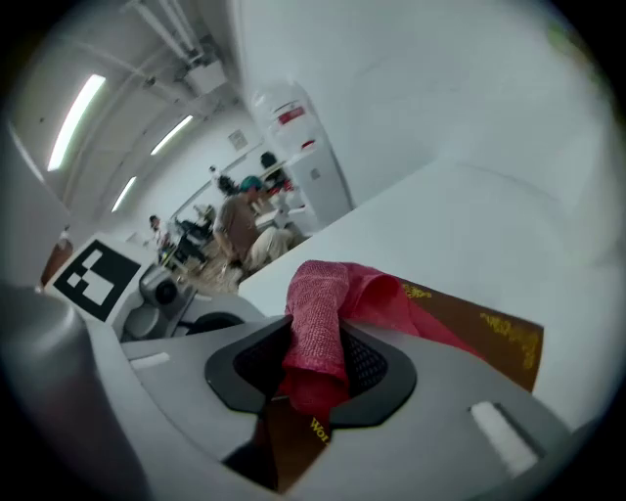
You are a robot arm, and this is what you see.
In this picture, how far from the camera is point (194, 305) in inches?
That's 3.7 in.

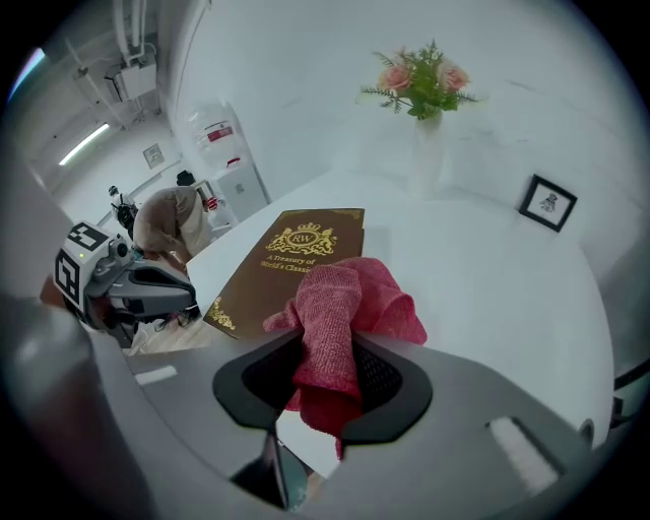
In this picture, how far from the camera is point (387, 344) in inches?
That's 2.8 in.

